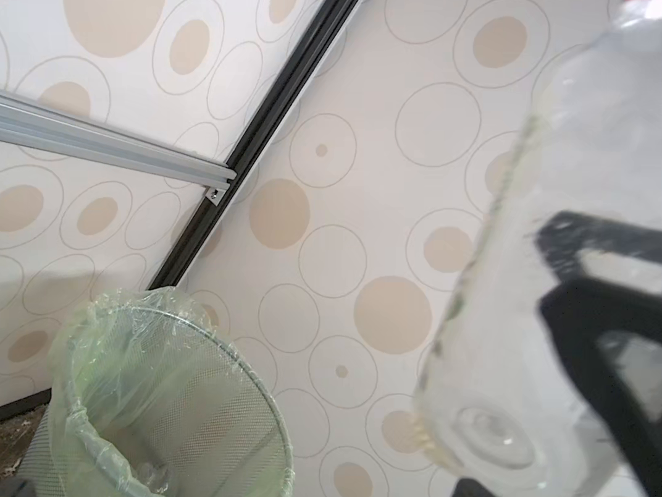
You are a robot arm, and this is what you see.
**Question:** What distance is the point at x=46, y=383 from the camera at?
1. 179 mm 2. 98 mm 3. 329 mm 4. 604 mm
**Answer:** 4.

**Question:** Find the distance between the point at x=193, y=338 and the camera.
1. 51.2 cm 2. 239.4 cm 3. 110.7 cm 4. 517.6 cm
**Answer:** 1.

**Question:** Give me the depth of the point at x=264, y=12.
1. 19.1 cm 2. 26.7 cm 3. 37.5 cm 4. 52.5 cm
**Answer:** 4.

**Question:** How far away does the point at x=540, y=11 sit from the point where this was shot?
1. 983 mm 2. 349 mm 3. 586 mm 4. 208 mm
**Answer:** 3.

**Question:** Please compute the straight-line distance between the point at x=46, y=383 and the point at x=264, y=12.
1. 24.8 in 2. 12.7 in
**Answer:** 1.

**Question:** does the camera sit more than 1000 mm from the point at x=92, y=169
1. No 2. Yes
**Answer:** 1.

